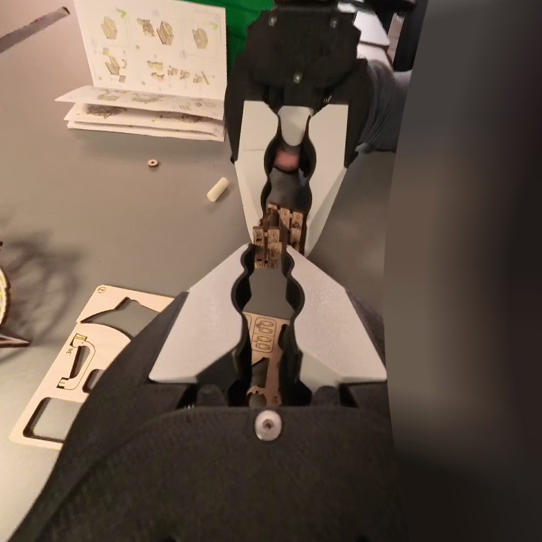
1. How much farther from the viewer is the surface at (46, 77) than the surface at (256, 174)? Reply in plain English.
Depth-wise, the surface at (46, 77) exceeds the surface at (256, 174) by 5.3 inches.
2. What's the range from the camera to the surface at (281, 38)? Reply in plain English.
As far as I can tell, the surface at (281, 38) is 5.8 inches from the camera.
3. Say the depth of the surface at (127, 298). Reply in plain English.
From the lens, the surface at (127, 298) is about 6.3 inches away.
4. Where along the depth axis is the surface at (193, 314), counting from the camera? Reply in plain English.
The image puts the surface at (193, 314) at a depth of 3.3 inches.
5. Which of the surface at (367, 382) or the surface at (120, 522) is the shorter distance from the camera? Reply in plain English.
The surface at (367, 382) and the surface at (120, 522) differ in depth, and the closer of them is the surface at (120, 522).
